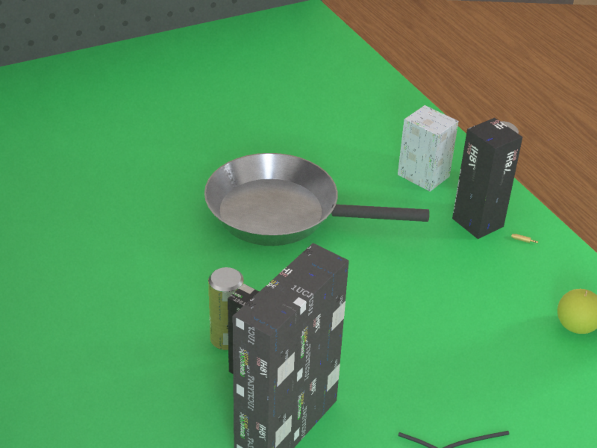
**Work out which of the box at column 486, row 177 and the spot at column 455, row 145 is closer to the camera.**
box at column 486, row 177

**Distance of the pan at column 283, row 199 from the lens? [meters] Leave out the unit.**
1.90

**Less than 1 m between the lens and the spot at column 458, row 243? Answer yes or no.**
No

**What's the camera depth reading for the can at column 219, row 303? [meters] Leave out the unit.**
1.54

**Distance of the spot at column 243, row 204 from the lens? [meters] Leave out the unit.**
1.88

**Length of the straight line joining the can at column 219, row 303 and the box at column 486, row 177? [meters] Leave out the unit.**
0.53

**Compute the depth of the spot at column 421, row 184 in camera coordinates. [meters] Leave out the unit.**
1.94

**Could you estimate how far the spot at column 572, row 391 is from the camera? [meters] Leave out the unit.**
1.57

